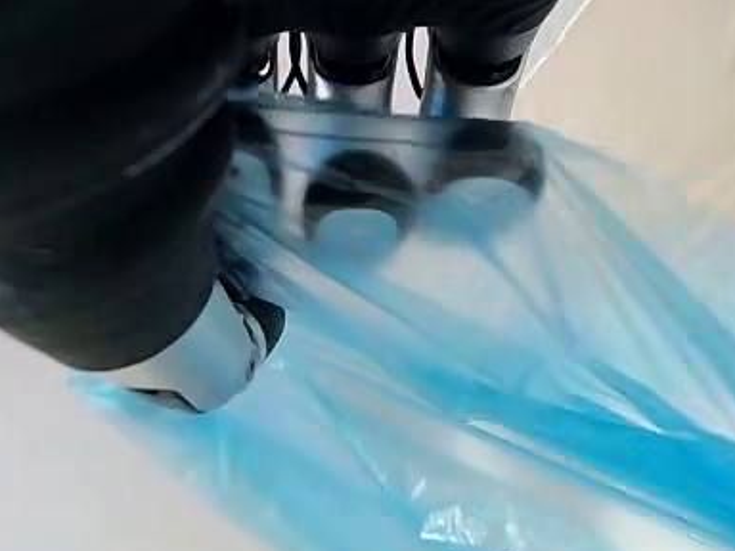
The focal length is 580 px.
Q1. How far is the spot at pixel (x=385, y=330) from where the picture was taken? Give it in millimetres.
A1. 131 millimetres.

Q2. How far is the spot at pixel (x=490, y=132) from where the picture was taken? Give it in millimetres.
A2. 114 millimetres.

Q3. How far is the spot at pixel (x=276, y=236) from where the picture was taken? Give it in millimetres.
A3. 119 millimetres.

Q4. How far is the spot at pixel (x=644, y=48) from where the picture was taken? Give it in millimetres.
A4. 547 millimetres.

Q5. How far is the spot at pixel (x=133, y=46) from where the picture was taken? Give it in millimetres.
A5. 47 millimetres.

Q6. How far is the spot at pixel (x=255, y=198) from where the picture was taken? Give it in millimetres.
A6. 112 millimetres.

